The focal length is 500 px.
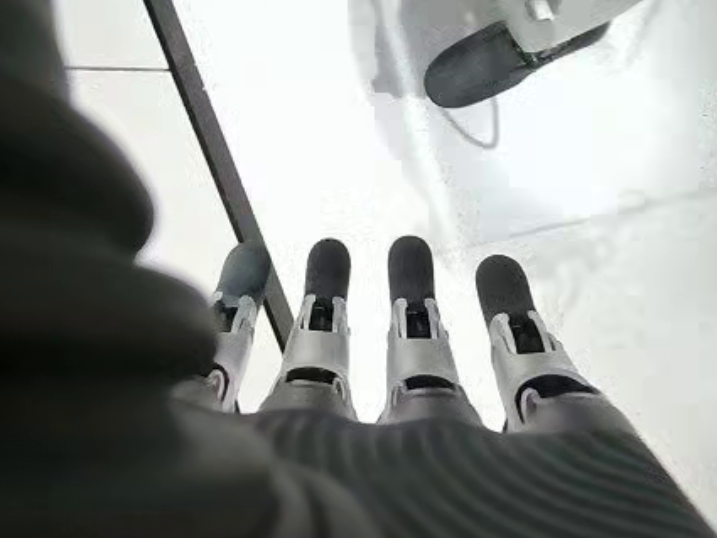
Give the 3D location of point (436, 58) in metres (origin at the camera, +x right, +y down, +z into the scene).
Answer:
(0.088, -0.240, 0.577)

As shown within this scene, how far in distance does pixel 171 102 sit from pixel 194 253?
0.17 m

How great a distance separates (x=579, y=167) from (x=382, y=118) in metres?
0.23

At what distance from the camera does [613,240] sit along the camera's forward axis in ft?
1.90

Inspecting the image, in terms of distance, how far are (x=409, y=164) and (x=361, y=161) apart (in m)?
0.06

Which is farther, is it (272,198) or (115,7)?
(272,198)

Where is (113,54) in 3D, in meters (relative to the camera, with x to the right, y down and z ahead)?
(-0.234, -0.205, 0.468)

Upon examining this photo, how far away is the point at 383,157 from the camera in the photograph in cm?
62.4

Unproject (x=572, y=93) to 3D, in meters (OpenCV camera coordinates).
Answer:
(0.227, -0.187, 0.548)

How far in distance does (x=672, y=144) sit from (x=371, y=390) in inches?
17.59

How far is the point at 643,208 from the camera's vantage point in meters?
0.56

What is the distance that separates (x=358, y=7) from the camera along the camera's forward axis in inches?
22.79

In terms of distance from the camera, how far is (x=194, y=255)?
530 millimetres

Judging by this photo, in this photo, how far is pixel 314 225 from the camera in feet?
2.20

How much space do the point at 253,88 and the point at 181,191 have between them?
0.616 ft

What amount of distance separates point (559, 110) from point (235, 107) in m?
0.39

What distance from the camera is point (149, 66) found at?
0.51 meters

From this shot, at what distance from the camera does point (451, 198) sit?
61.8cm

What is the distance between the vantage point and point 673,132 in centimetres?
52.9
